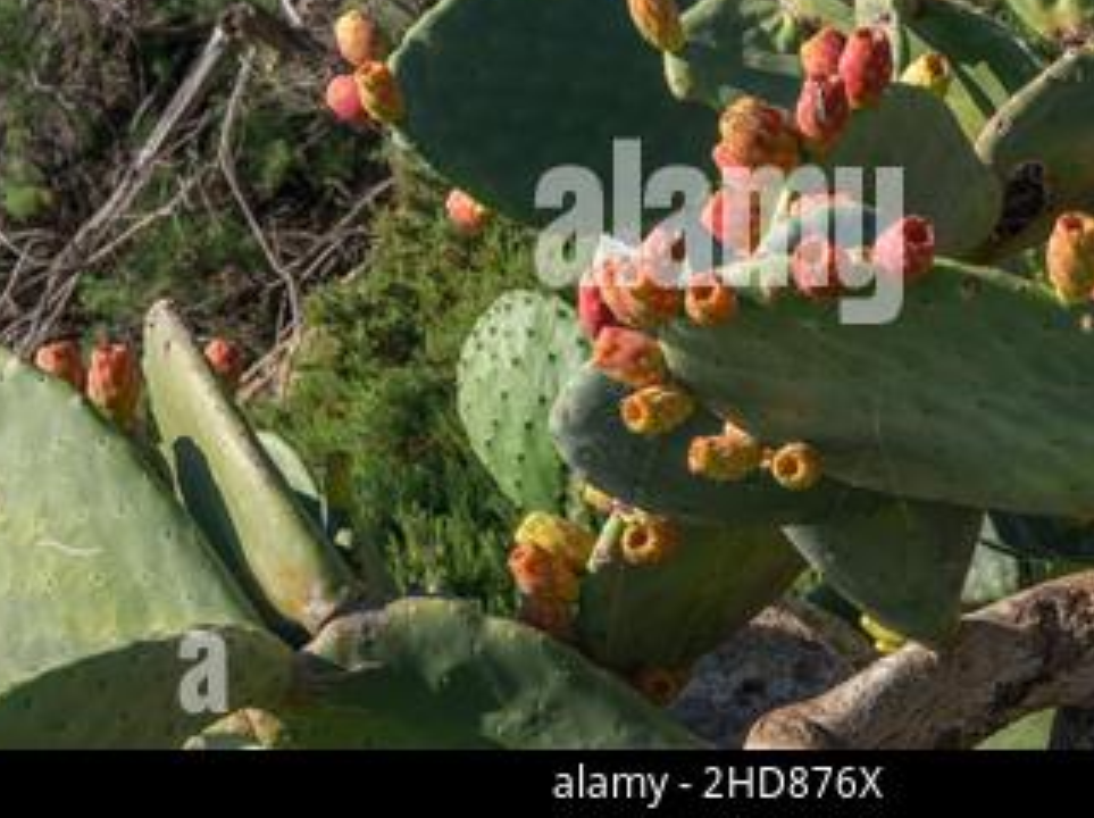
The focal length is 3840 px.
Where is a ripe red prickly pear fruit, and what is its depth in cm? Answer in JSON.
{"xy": [1075, 257], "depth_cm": 243.4}
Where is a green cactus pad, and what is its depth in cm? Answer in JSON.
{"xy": [1010, 403], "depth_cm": 250.4}
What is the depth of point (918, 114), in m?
2.68
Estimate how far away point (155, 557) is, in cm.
264.2
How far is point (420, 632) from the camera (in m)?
2.54
